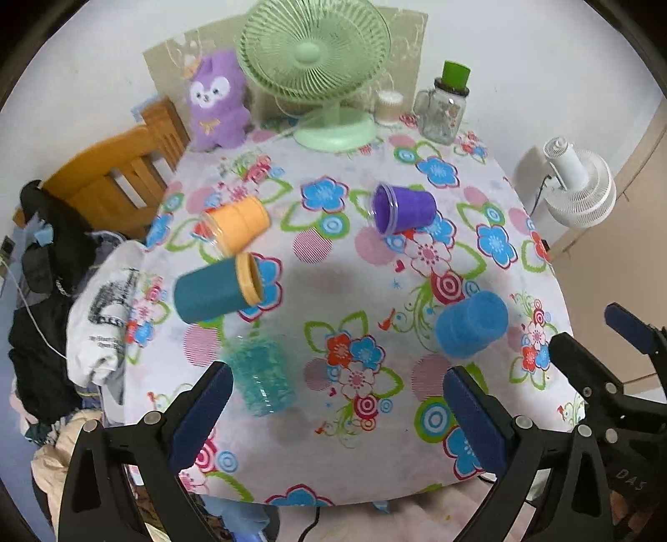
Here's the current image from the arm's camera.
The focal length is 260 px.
**Question:** Let me know whether the floral tablecloth located at (333, 292) is farther from the camera than 800 mm. Answer yes or no.
**Answer:** no

**Question:** depth check: the purple cup located at (402, 208) vs the small white container located at (388, 109), which is farther
**Answer:** As for the purple cup located at (402, 208) and the small white container located at (388, 109), the farther away is the small white container.

**Question:** distance from camera to the orange cup located at (237, 225), in mm? Roughly is fine.
**Answer:** Relative to the camera, the orange cup located at (237, 225) sits at a depth of 303 mm.

**Question:** What's the camera's distance to the blue cup located at (471, 329), in mm? Roughly is fine.
**Answer:** The blue cup located at (471, 329) sits 223 mm from the camera.

